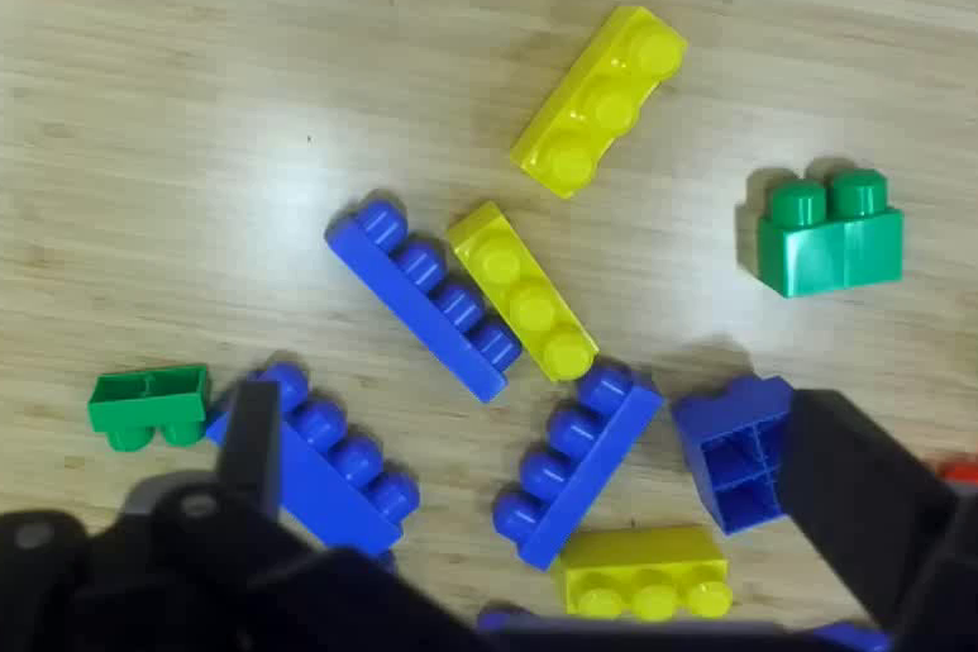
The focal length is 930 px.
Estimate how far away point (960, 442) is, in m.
0.570
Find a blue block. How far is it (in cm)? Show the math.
Position in the image: (725, 455)
Endpoints: (725, 387), (771, 521)
Size in pixels = √((771 - 725)² + (521 - 387)²) = 142 px
True size ≈ 7.8 cm
Distance = focal length · true size / size in pixels = 930 · 7.8 / 142 = 51.1 cm
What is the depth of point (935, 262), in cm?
53.0
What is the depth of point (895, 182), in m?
0.515
